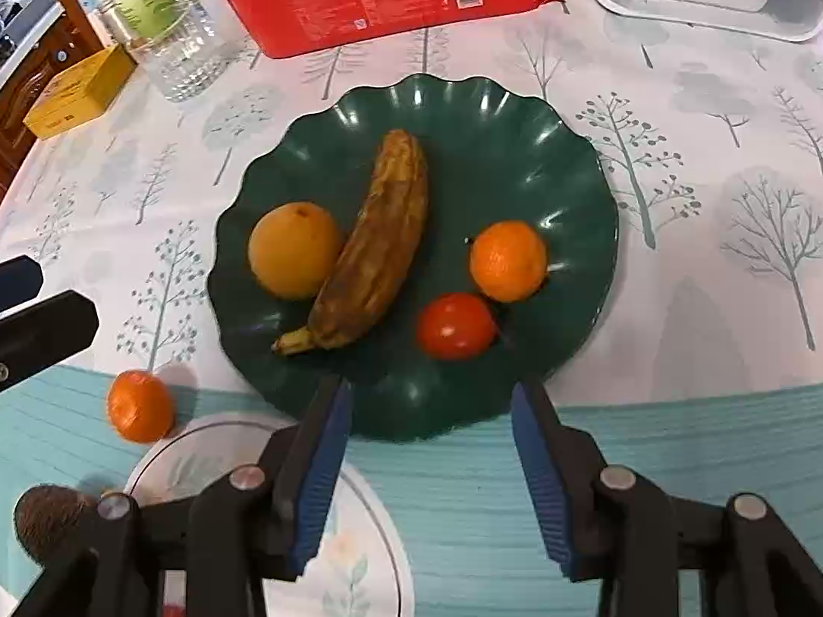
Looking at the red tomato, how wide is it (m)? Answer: 0.039
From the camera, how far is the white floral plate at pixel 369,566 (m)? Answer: 0.195
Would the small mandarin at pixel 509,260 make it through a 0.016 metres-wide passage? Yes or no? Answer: No
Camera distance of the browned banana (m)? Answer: 0.235
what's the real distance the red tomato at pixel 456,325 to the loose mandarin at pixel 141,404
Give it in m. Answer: 0.189
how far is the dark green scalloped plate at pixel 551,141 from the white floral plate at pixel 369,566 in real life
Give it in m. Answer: 0.260
